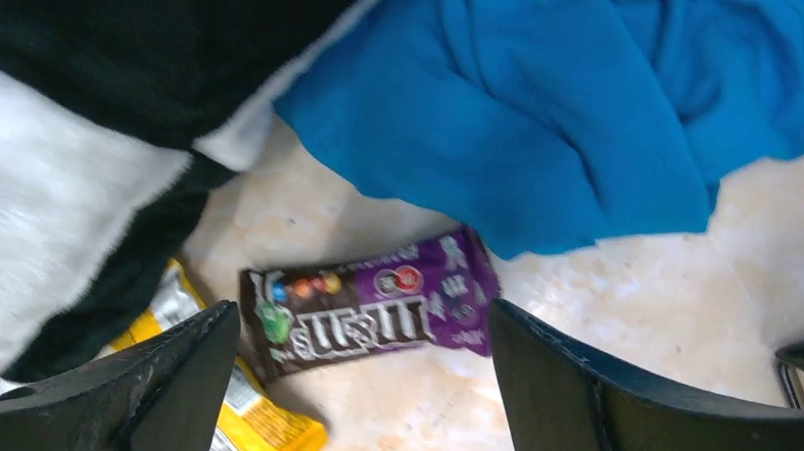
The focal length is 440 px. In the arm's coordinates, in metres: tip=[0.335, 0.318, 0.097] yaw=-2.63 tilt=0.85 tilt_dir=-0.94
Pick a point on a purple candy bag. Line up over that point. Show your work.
Purple candy bag: pixel (337, 313)
Spot straight below the gripper: (381, 289)
Error right in the image ~ -0.021 m
Error up in the image ~ -0.012 m
Image right, in the arm's axes = (cos(yaw), sin(yaw)) = (cos(-2.63), sin(-2.63)) = (-0.872, -0.490)
Image up, in the arm's axes = (-sin(yaw), cos(yaw)) = (0.490, -0.872)
Move = error right * image right + error up * image up = -0.021 * (-0.872, -0.490) + (-0.012) * (0.490, -0.872) = (0.012, 0.021) m
Target = tip + move = (0.335, 0.318) + (0.012, 0.021) = (0.347, 0.339) m
Distance to move = sqrt(0.012**2 + 0.021**2) = 0.024 m
Lined up already (within 0.02 m)? 0.024 >= 0.02, so no
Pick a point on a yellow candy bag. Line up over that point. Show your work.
Yellow candy bag: pixel (268, 438)
Spot straight below the gripper: (381, 289)
Error right in the image ~ -0.059 m
Error up in the image ~ -0.079 m
Image right, in the arm's axes = (cos(yaw), sin(yaw)) = (cos(-2.63), sin(-2.63)) = (-0.872, -0.490)
Image up, in the arm's axes = (-sin(yaw), cos(yaw)) = (0.490, -0.872)
Move = error right * image right + error up * image up = -0.059 * (-0.872, -0.490) + (-0.079) * (0.490, -0.872) = (0.013, 0.098) m
Target = tip + move = (0.335, 0.318) + (0.013, 0.098) = (0.348, 0.416) m
Distance to move = sqrt(0.013**2 + 0.098**2) = 0.099 m
Lined up already (within 0.02 m)? 0.099 >= 0.02, so no
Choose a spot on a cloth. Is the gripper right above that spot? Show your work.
Cloth: pixel (554, 117)
Spot straight below the gripper: (381, 289)
Error right in the image ~ 0.069 m
Error up in the image ~ 0.069 m
Image right, in the arm's axes = (cos(yaw), sin(yaw)) = (cos(-2.63), sin(-2.63)) = (-0.872, -0.490)
Image up, in the arm's axes = (-sin(yaw), cos(yaw)) = (0.490, -0.872)
Move = error right * image right + error up * image up = 0.069 * (-0.872, -0.490) + 0.069 * (0.490, -0.872) = (-0.026, -0.094) m
Target = tip + move = (0.335, 0.318) + (-0.026, -0.094) = (0.309, 0.224) m
Distance to move = sqrt((-0.026)**2 + (-0.094)**2) = 0.098 m
Lined up (within 0.02 m)? 0.098 >= 0.02, so no
